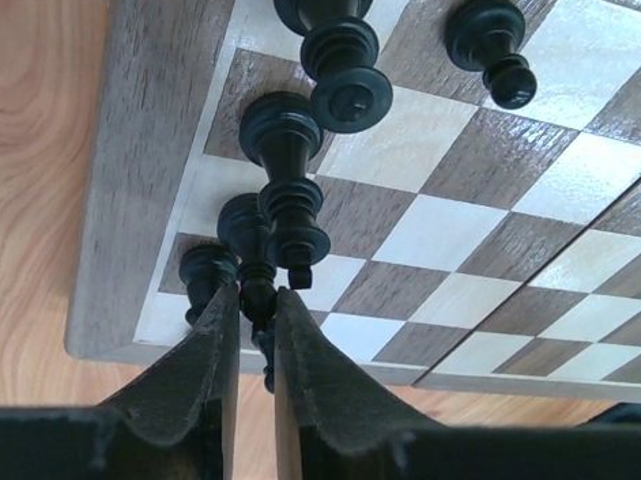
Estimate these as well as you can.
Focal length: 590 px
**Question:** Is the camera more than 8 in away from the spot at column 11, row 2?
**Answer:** no

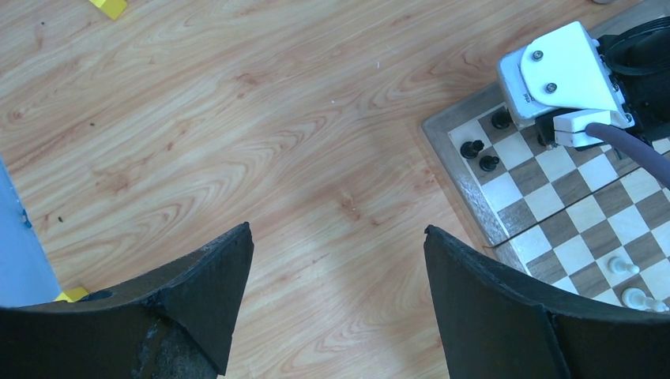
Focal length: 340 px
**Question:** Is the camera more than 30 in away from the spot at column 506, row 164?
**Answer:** no

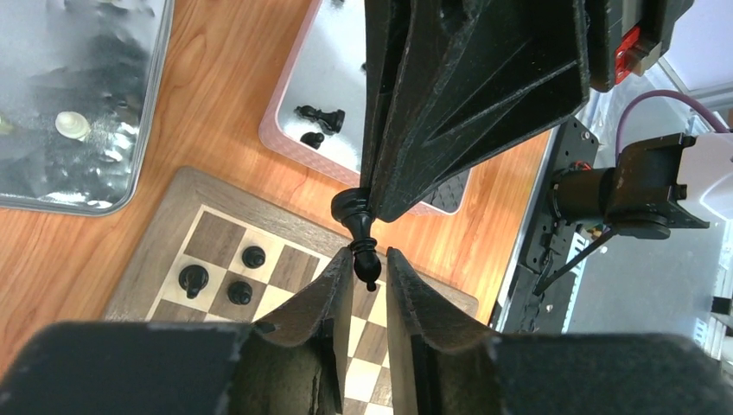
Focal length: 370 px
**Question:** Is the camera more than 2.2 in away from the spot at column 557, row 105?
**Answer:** yes

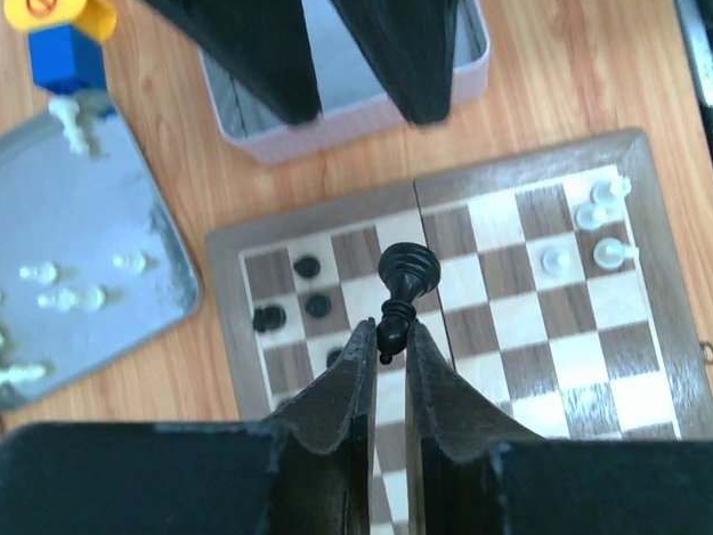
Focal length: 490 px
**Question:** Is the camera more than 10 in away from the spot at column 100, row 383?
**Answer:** yes

